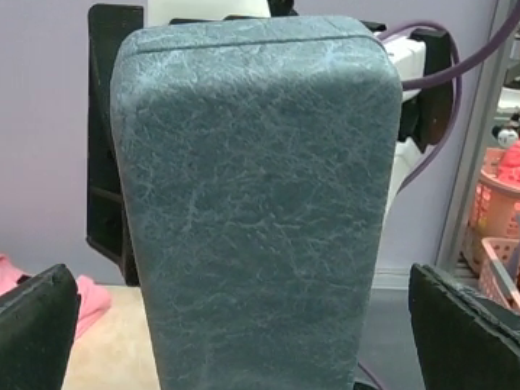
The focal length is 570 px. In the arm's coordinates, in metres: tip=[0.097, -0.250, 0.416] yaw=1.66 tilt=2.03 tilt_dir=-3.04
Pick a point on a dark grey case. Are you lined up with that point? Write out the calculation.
Dark grey case: pixel (255, 128)
Where the gripper would land if lowered vertically: (242, 278)
Gap right in the image ~ 0.002 m
Gap up in the image ~ -0.008 m (measured in the arm's xy plane; from this camera angle, the point appears above the landing spot)
Image right, in the arm's axes = (cos(yaw), sin(yaw)) = (cos(1.66), sin(1.66)) = (-0.089, 0.996)
Image up, in the arm's axes = (-sin(yaw), cos(yaw)) = (-0.996, -0.089)
Move = gap right * image right + gap up * image up = 0.002 * (-0.089, 0.996) + (-0.008) * (-0.996, -0.089) = (0.008, 0.003) m
Target = tip + move = (0.097, -0.250) + (0.008, 0.003) = (0.105, -0.247) m
Distance to move = sqrt(0.008**2 + 0.003**2) = 0.009 m
Lined up (within 0.02 m)? 0.009 < 0.02, so yes
